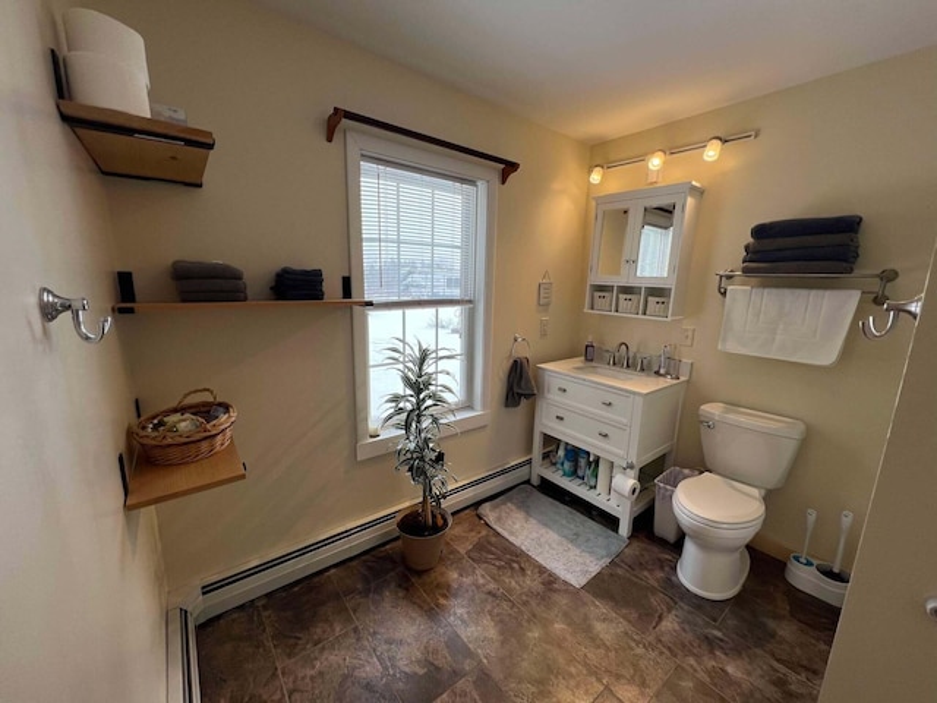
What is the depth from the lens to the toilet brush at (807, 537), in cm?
188.8
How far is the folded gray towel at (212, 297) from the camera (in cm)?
130.6
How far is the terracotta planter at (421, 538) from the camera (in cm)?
184.7
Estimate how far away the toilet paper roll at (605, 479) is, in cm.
229.7
